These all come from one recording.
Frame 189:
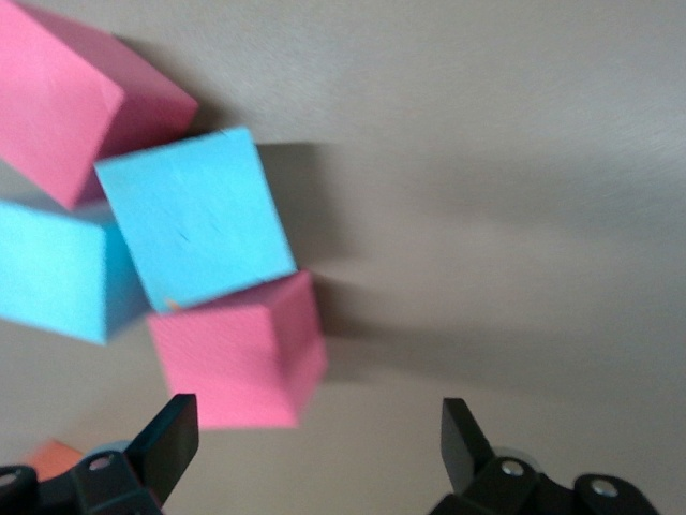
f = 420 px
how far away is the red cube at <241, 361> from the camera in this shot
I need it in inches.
7.3

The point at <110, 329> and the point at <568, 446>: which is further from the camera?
point at <568, 446>

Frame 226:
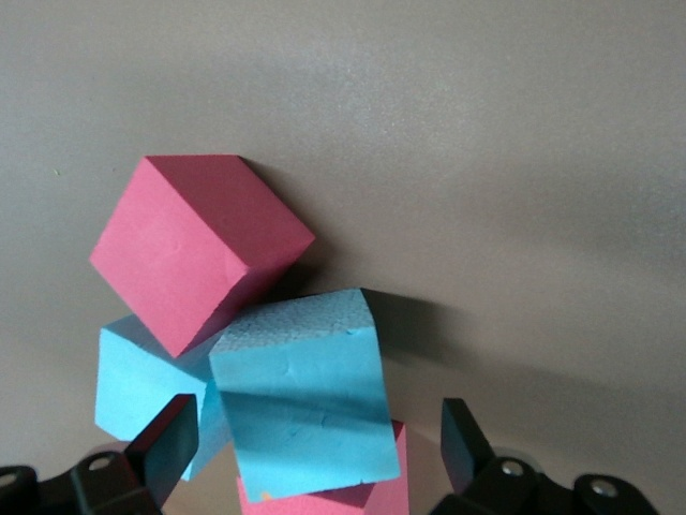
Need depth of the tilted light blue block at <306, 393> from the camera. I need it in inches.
5.8

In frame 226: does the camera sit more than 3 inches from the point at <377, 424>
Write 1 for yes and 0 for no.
1

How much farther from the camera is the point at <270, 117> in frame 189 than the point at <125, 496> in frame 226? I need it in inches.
5.0

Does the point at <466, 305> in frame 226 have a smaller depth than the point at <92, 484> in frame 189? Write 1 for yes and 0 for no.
0

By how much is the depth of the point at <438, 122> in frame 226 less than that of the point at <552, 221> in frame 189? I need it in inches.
1.3

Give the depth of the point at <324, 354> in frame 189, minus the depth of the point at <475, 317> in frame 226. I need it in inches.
2.3

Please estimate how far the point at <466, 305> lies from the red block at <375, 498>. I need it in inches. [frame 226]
3.5

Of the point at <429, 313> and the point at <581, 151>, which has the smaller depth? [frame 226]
point at <581, 151>

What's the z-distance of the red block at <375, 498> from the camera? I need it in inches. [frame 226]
6.7

